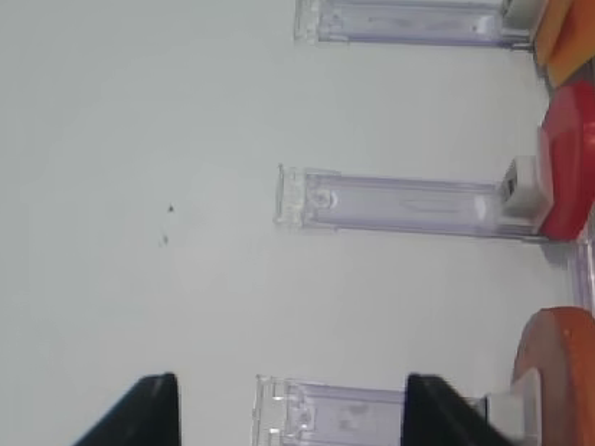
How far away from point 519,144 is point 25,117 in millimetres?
305

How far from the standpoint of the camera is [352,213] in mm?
410

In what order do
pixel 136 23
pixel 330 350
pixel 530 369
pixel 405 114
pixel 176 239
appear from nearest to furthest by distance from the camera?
pixel 530 369
pixel 330 350
pixel 176 239
pixel 405 114
pixel 136 23

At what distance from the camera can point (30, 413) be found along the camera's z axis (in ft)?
1.183

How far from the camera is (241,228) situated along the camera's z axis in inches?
16.00

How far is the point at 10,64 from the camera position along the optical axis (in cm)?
46.4

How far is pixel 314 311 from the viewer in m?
0.383

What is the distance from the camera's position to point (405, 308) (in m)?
0.384

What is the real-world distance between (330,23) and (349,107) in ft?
0.225

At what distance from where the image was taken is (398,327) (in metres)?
0.379

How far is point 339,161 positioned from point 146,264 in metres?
0.129

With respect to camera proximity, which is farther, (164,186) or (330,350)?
(164,186)

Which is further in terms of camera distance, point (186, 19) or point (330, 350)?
point (186, 19)

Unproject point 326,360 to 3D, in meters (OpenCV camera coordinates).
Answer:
(0.015, 0.073, 0.371)

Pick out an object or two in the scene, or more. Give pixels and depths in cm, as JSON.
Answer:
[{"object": "tomato slice", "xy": [572, 163], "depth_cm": 34.6}]

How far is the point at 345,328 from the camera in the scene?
1.242 feet

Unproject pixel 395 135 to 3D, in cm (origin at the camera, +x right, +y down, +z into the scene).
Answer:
(6.0, -5.3, 43.4)

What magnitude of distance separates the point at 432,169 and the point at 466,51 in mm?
93
